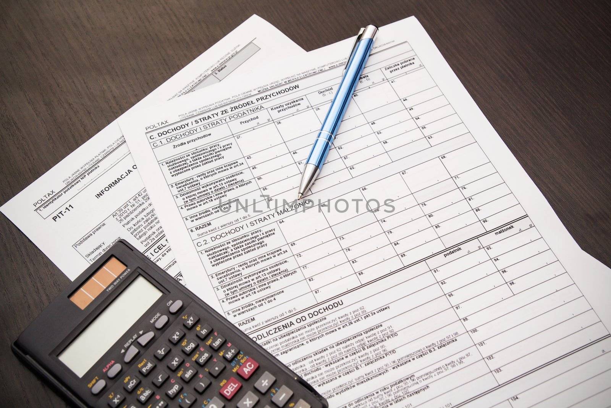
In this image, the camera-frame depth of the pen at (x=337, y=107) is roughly 15.8 in.
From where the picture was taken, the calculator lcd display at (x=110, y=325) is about 13.7 in away.
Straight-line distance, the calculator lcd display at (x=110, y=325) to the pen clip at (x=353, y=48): 9.0 in.
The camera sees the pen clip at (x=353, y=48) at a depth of 16.6 in.
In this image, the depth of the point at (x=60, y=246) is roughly 14.8 in.
